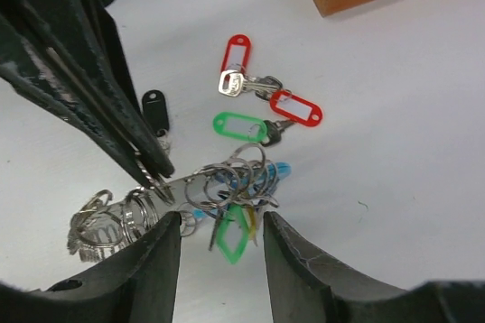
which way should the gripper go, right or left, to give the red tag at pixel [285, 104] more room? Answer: left
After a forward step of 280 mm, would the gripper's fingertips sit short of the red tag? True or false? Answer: False
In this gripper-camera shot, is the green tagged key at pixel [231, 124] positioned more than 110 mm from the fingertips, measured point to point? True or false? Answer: True
